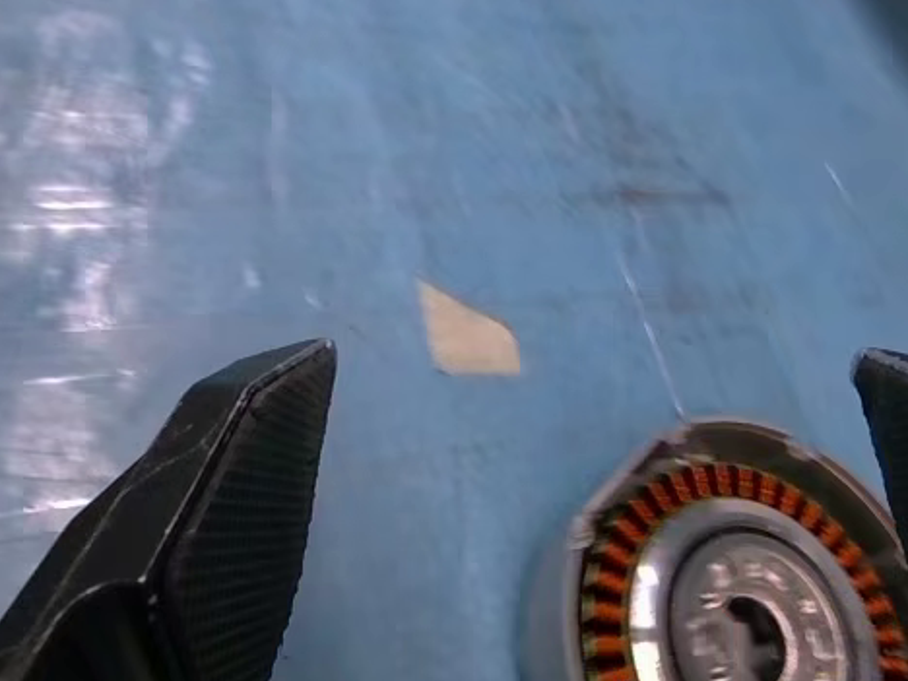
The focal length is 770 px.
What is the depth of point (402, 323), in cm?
20.0
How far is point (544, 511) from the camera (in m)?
0.184
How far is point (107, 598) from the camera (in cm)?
5.7
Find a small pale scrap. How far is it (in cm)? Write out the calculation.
Position in the image: (470, 342)
Opposite edges: (425, 322), (519, 372)
Size in pixels = √((519 - 425)² + (372 - 322)²) = 106 px
Real size ≈ 2.8 cm
Distance = focal length × real size / size in pixels = 770 × 2.8 / 106 = 20.3 cm
